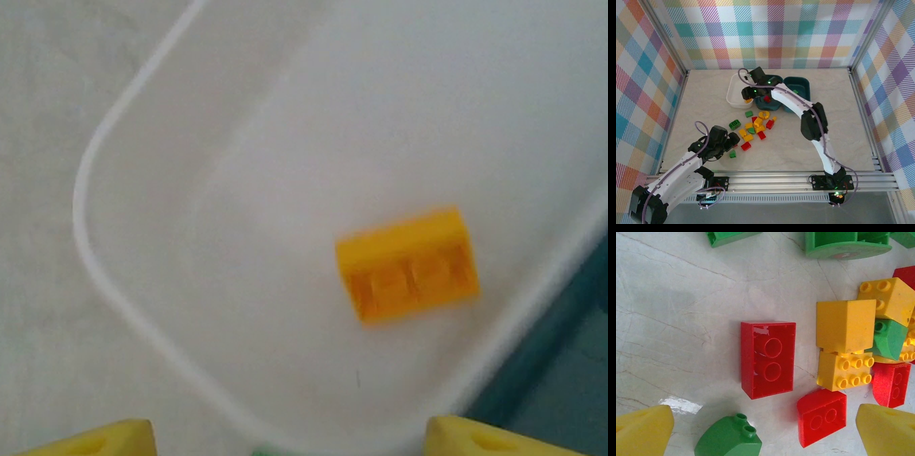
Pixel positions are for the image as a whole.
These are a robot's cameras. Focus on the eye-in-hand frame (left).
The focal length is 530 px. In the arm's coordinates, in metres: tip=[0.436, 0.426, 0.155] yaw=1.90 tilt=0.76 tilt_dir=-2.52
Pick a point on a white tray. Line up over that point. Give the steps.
White tray: at (460, 70)
Spot straight below the gripper: (372, 412)
Gap right in the picture ≈ 0.047 m
Gap up in the picture ≈ 0.143 m
Picture right, in the arm's axes = (cos(yaw), sin(yaw)) = (cos(1.90), sin(1.90)) = (-0.323, 0.946)
Picture up, in the arm's axes = (-sin(yaw), cos(yaw)) = (-0.946, -0.323)
Move = gap right · picture right + gap up · picture up = 0.047 · (-0.323, 0.946) + 0.143 · (-0.946, -0.323) = (-0.150, -0.002) m
Target = tip + move = (0.436, 0.426) + (-0.150, -0.002) = (0.286, 0.424) m
Distance to move = √((-0.150)² + (-0.002)²) = 0.150 m
Lined up before the move (within 0.02 m)? 0.150 ≥ 0.02, so no
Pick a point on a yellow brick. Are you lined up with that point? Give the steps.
Yellow brick: at (408, 267)
Spot straight below the gripper: (372, 412)
Gap right in the picture ≈ 0.018 m
Gap up in the picture ≈ 0.054 m
Picture right, in the arm's axes = (cos(yaw), sin(yaw)) = (cos(1.90), sin(1.90)) = (-0.323, 0.946)
Picture up, in the arm's axes = (-sin(yaw), cos(yaw)) = (-0.946, -0.323)
Move = gap right · picture right + gap up · picture up = 0.018 · (-0.323, 0.946) + 0.054 · (-0.946, -0.323) = (-0.057, 0.000) m
Target = tip + move = (0.436, 0.426) + (-0.057, 0.000) = (0.379, 0.426) m
Distance to move = √((-0.057)² + 0.000²) = 0.057 m
Lined up (within 0.02 m)? 0.057 ≥ 0.02, so no
